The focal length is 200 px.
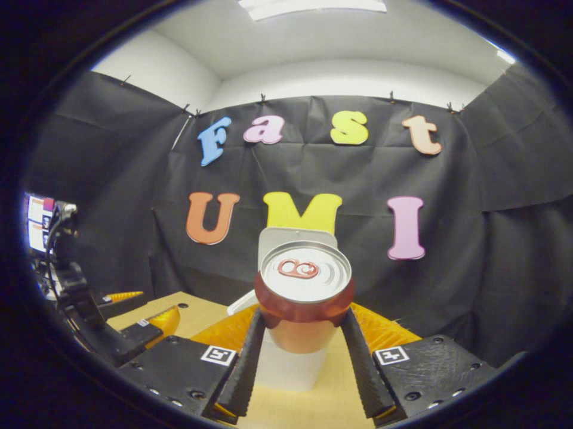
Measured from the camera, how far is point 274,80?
1.357m

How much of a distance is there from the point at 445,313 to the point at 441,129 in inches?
42.98

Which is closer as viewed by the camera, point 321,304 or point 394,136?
point 321,304

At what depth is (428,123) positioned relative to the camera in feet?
2.284

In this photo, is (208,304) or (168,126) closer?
(208,304)

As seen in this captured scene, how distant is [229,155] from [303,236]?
78.1 cm

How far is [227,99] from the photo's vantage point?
4.685 feet

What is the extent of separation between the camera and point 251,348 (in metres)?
0.075

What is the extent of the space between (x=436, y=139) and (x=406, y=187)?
15.18 inches

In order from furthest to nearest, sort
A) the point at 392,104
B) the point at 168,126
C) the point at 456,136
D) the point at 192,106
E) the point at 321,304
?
the point at 192,106 → the point at 168,126 → the point at 392,104 → the point at 456,136 → the point at 321,304

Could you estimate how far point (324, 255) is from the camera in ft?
0.377

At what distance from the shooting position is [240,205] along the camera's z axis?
903 millimetres

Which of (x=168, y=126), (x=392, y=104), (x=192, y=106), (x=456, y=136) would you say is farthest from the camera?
(x=192, y=106)

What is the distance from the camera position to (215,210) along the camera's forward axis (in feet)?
3.036

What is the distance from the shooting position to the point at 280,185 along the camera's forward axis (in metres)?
0.872

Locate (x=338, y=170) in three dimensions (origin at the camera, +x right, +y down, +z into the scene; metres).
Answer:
(0.236, -0.230, 0.829)

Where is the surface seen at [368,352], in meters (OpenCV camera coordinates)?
(0.036, 0.074, 0.060)

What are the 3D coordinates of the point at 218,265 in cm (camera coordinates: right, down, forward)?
(-33.9, 27.9, 86.7)

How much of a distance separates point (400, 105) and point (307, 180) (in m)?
0.784

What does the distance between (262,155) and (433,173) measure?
0.841m

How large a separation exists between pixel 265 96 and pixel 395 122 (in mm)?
965

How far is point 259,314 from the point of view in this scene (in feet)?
0.376
